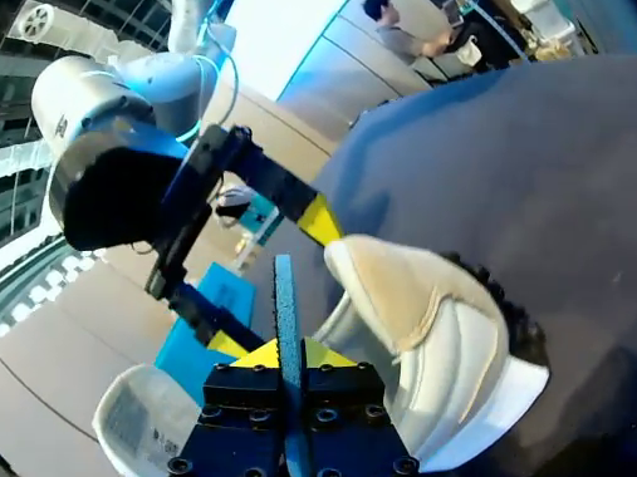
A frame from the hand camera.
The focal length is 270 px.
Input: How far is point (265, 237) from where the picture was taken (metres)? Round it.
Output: Point (265, 237) lies at roughly 2.05 m from the camera.
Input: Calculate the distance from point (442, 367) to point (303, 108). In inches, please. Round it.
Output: The segment joining point (442, 367) and point (303, 108) has a length of 88 in.
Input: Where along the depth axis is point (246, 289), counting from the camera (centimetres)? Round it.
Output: In this image, the depth of point (246, 289) is roughly 68 cm.
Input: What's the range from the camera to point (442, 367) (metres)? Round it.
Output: Along the camera's viewing axis, point (442, 367) is 0.08 m out.
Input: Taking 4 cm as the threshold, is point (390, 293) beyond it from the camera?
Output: Yes.
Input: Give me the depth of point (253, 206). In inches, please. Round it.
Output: The distance from the camera to point (253, 206) is 74 in.
